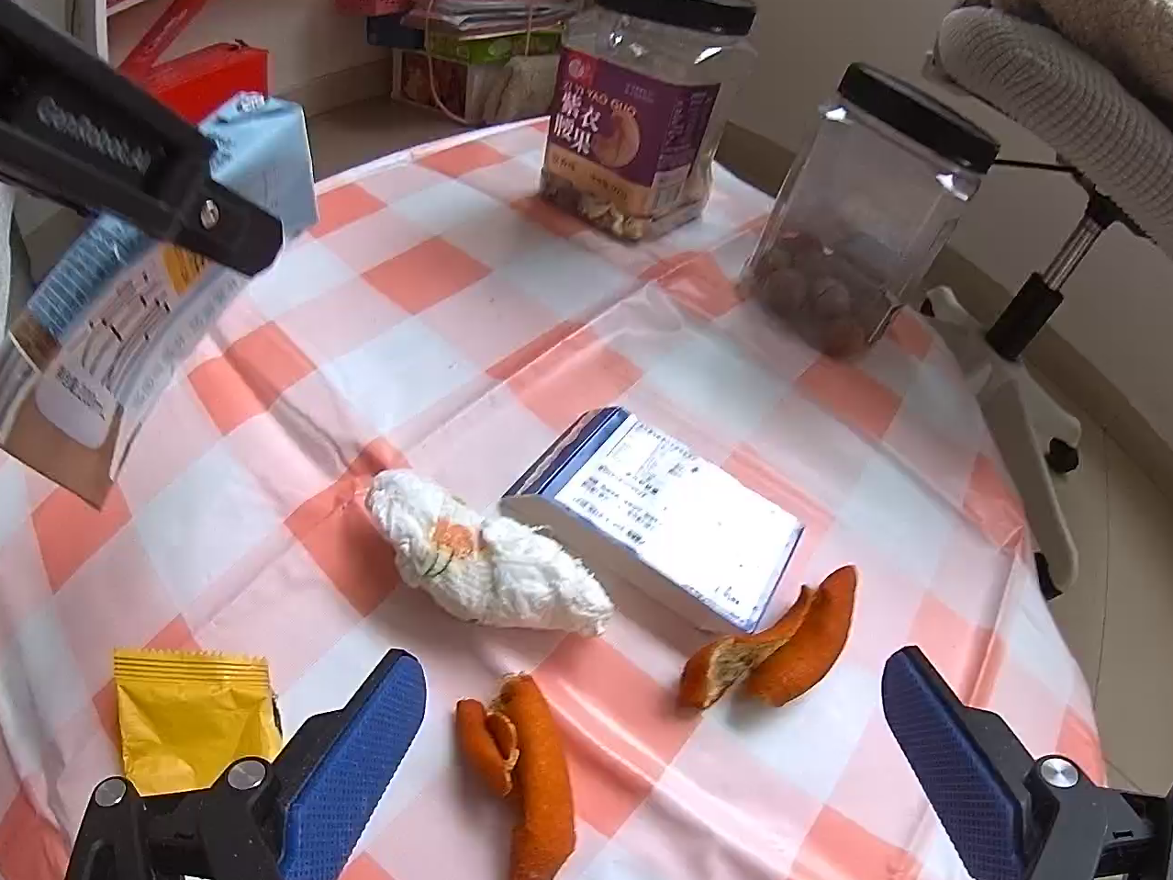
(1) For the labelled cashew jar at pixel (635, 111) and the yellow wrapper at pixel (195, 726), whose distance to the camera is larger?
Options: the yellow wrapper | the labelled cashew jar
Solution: the labelled cashew jar
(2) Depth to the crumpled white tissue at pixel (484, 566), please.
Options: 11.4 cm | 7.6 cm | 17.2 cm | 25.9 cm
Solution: 17.2 cm
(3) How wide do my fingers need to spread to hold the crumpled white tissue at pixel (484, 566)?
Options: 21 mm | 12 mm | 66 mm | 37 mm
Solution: 37 mm
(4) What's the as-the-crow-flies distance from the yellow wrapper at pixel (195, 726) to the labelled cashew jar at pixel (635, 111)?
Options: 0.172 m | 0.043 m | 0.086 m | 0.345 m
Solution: 0.345 m
